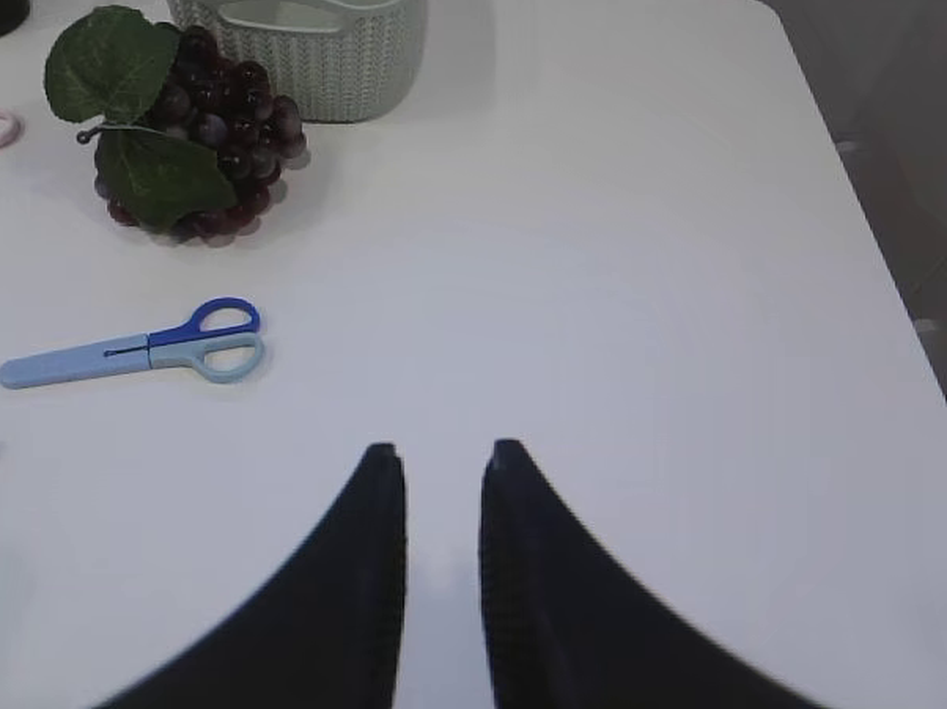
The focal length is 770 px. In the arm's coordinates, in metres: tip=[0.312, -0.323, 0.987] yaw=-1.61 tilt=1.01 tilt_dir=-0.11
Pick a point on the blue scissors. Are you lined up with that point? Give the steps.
Blue scissors: at (137, 346)
Where the gripper would land if lowered straight down: (368, 675)
Error right in the picture ≈ -0.121 m
Error up in the picture ≈ 0.150 m
Picture right, in the arm's axes = (cos(yaw), sin(yaw)) = (cos(-1.61), sin(-1.61)) = (-0.039, -0.999)
Picture up, in the arm's axes = (-sin(yaw), cos(yaw)) = (0.999, -0.039)
Move = error right * picture right + error up * picture up = -0.121 * (-0.039, -0.999) + 0.150 * (0.999, -0.039) = (0.155, 0.115) m
Goal = tip + move = (0.312, -0.323) + (0.155, 0.115) = (0.467, -0.208) m
Distance to move = sqrt(0.155^2 + 0.115^2) = 0.193 m
Lined up (within 0.02 m)? 0.193 >= 0.02, so no
